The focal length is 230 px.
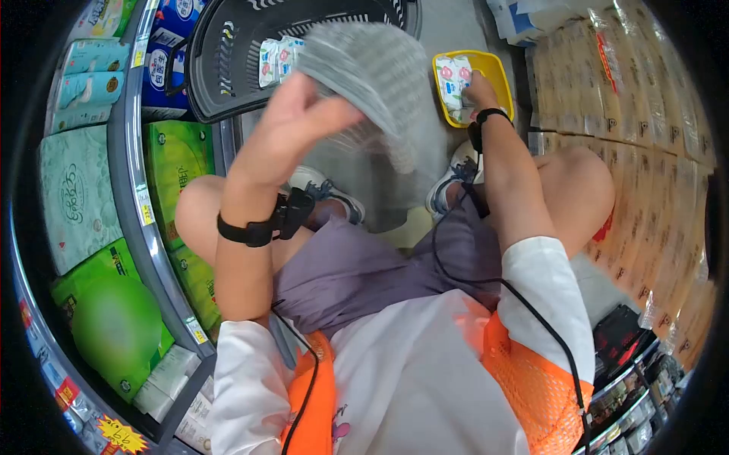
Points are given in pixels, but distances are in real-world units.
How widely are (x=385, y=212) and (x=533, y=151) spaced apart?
0.510m

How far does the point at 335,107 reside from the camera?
0.125m

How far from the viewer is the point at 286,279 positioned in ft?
1.197

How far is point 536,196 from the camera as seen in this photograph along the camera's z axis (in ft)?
0.822

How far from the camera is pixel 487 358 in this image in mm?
211

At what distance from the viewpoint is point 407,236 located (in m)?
0.623

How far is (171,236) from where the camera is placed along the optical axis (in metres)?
0.469

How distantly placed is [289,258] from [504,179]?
1.158ft

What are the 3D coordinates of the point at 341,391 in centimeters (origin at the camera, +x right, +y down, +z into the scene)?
(-3.0, 18.9, 21.9)

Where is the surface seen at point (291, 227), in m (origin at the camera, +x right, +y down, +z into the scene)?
(-0.095, 0.001, 0.280)

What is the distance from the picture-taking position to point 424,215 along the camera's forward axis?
0.708 meters

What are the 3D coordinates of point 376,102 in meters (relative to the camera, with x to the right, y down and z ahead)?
(0.005, -0.071, 0.120)

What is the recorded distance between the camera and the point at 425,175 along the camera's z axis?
71.9cm

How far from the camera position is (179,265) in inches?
19.52

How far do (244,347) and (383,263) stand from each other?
29.6 centimetres
